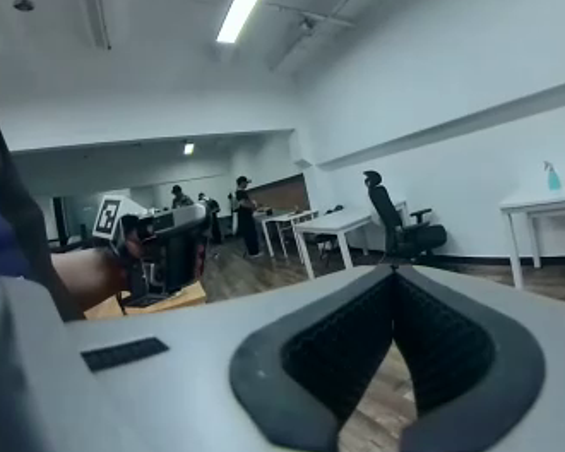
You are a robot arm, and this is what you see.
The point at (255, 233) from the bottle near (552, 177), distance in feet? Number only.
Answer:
15.6
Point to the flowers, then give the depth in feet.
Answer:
not in view
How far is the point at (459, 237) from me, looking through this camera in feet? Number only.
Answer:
7.3
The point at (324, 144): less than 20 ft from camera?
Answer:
yep
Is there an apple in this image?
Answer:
nope
